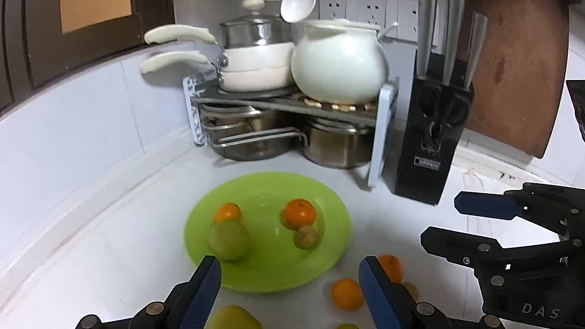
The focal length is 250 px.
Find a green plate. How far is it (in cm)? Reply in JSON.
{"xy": [325, 261], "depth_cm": 27.5}
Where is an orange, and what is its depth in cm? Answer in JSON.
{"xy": [346, 293], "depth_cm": 23.0}
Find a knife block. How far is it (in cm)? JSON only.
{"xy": [432, 148], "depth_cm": 32.8}
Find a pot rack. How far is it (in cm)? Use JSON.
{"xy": [289, 103], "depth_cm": 38.4}
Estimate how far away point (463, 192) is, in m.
0.163
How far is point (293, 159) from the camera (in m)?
0.493
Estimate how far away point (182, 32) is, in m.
0.339
